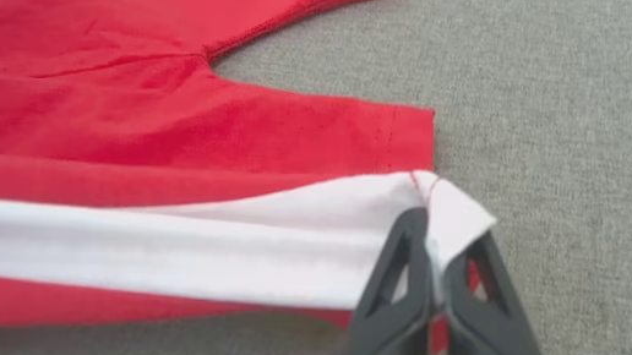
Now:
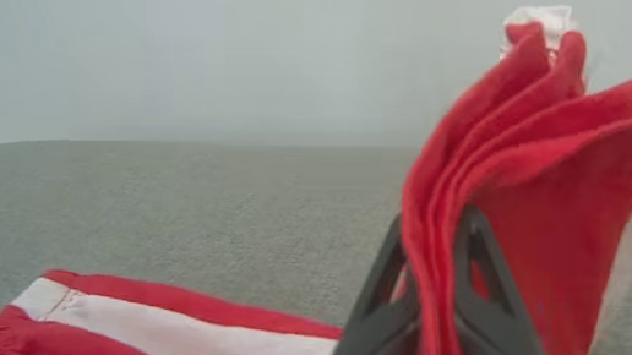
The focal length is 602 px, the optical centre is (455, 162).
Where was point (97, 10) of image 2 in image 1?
out of view
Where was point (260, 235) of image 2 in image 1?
out of view
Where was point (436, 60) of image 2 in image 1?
out of view
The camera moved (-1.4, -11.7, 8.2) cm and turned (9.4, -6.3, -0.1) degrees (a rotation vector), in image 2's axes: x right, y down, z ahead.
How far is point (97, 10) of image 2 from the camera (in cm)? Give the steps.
In image 1: out of view, so can't triangulate
Depth ≈ 58.0 cm
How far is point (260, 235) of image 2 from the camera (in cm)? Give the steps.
In image 1: out of view, so can't triangulate
Depth ≈ 28.4 cm
